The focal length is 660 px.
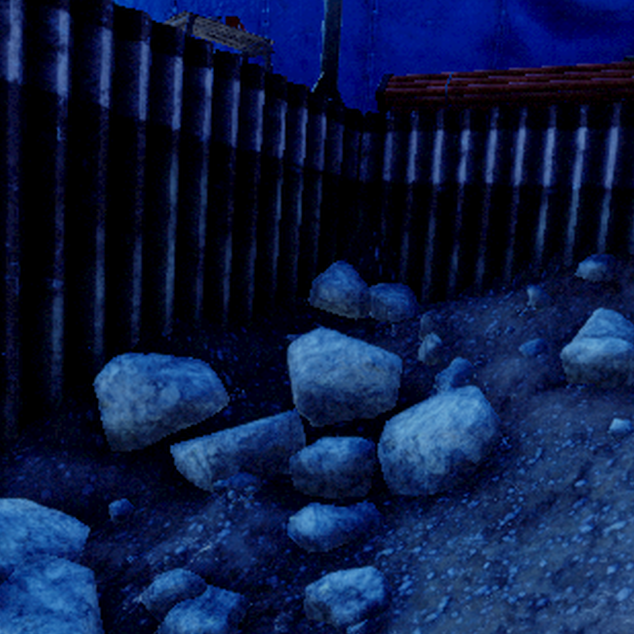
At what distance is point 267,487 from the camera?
6843mm

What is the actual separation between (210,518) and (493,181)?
7102 mm

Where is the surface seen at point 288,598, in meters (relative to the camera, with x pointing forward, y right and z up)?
(5.51, -0.20, -2.34)

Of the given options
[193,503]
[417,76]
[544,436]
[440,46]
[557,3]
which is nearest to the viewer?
[544,436]

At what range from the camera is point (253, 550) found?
19.9 ft

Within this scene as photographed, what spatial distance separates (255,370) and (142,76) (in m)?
4.02

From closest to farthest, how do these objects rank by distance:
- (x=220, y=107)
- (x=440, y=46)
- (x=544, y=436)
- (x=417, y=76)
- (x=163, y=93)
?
(x=544, y=436) → (x=163, y=93) → (x=220, y=107) → (x=417, y=76) → (x=440, y=46)

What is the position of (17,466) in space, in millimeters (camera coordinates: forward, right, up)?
(7568, -3018, -1589)

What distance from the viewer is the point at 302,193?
11.3 metres

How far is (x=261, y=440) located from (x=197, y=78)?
506cm

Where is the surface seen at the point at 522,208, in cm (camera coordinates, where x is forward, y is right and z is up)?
(1039, 338, 178)

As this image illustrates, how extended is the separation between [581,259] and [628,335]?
293 centimetres

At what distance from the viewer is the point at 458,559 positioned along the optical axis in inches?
199

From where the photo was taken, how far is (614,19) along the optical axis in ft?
48.6

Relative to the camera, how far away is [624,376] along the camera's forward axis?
22.3ft

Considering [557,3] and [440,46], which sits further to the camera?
[440,46]

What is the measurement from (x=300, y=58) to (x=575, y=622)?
775 inches

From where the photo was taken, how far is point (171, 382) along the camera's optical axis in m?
7.75

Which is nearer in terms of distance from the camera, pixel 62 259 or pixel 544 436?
pixel 544 436

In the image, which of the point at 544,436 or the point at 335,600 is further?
the point at 544,436

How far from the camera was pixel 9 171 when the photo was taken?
24.7 feet

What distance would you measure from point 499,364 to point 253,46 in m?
7.48

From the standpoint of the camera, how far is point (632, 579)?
3.79 m
